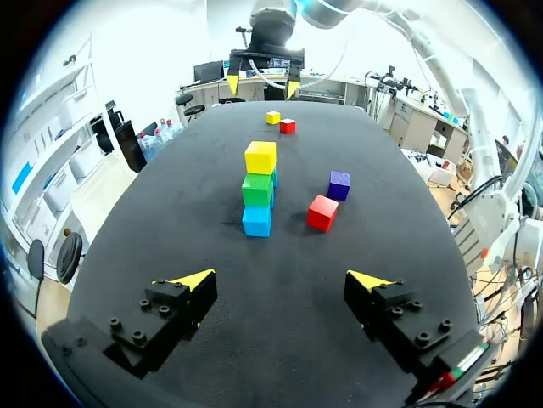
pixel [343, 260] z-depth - 19.7 centimeters.
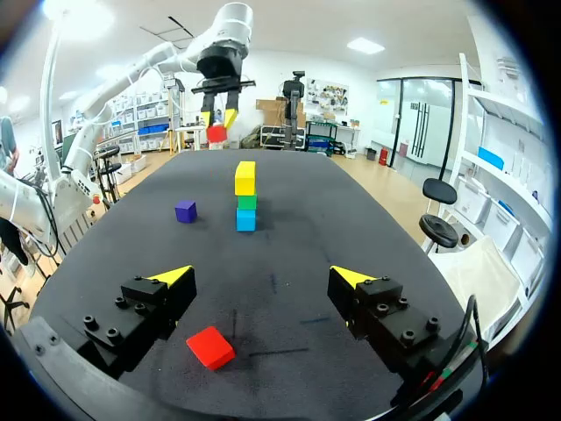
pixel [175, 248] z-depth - 25.5 centimeters.
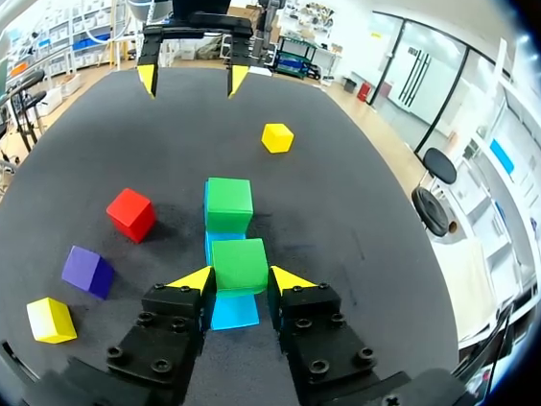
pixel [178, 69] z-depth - 41.8 centimeters.
